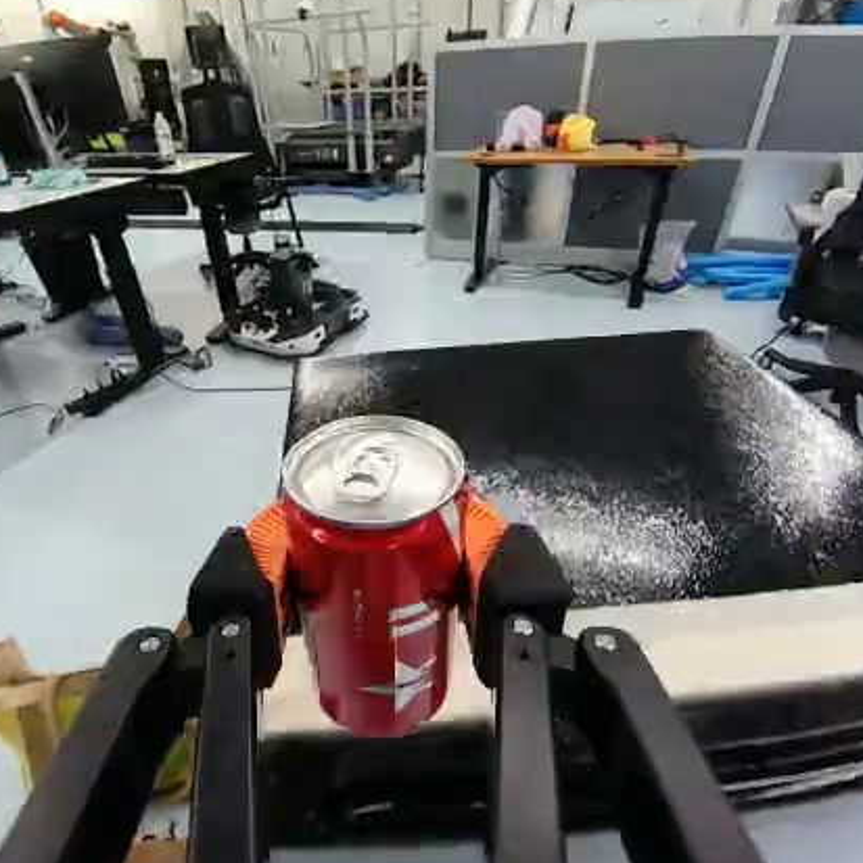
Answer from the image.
What's the grasp width for the silver lid (cm)? Just the number. -> 5.2
How much distance separates the camera from the silver lid (cm)? Just the number. -> 14.6
